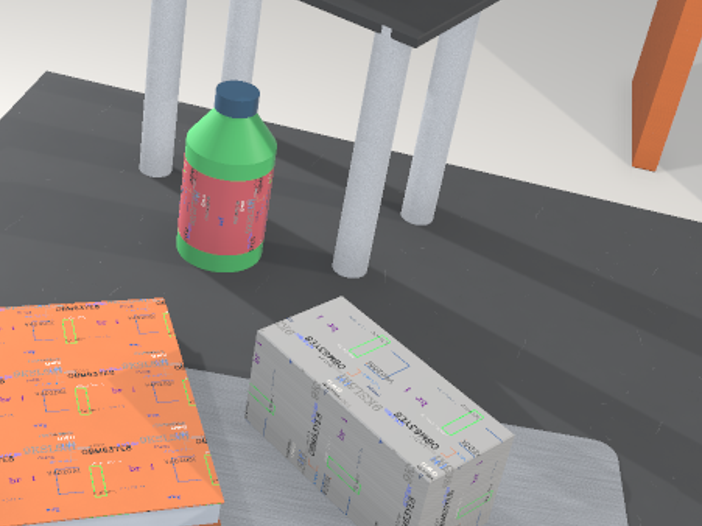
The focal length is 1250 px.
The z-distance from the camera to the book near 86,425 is 0.710 m.
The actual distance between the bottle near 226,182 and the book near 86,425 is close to 0.209 m.
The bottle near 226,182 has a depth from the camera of 0.841 m.
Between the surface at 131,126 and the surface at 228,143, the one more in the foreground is the surface at 228,143.
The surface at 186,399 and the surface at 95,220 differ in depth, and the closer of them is the surface at 186,399.
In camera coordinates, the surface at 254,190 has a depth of 0.853 m.
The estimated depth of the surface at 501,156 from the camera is 2.647 m.
